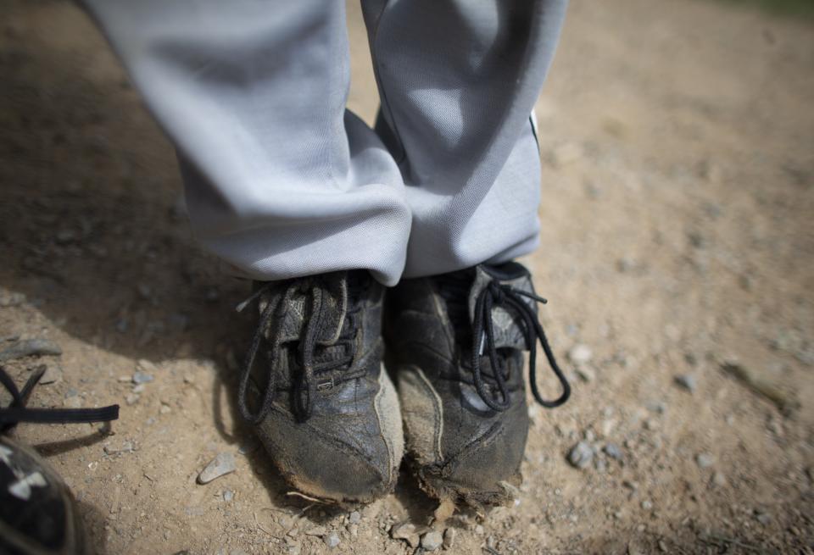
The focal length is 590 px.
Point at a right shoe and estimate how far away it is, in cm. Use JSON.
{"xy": [467, 378], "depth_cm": 36.4}
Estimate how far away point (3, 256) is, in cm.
41.8
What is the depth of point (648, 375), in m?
0.46
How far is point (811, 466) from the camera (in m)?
0.41
